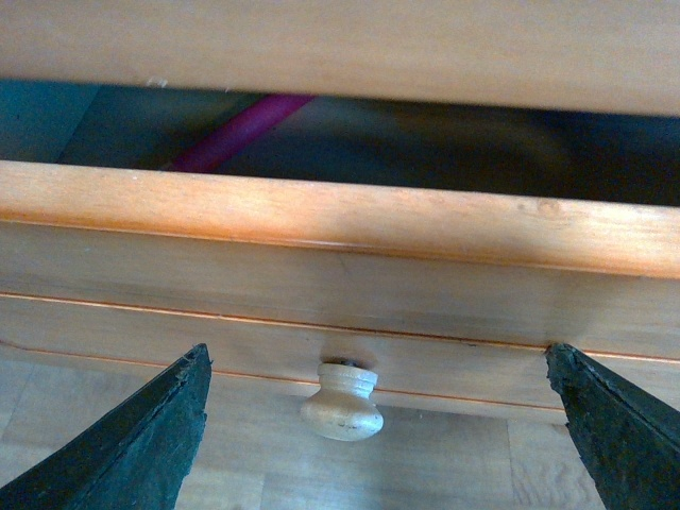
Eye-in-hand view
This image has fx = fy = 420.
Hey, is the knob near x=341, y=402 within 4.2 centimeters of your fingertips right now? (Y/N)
Y.
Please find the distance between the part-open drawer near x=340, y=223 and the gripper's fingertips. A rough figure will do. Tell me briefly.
The gap between the jaw tips and the part-open drawer near x=340, y=223 is about 4 centimeters.
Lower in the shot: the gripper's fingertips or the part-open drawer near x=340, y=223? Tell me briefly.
In the shot, the gripper's fingertips appear lower than the part-open drawer near x=340, y=223.
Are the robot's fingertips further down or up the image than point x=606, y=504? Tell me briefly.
In the image, the robot's fingertips appear further up.
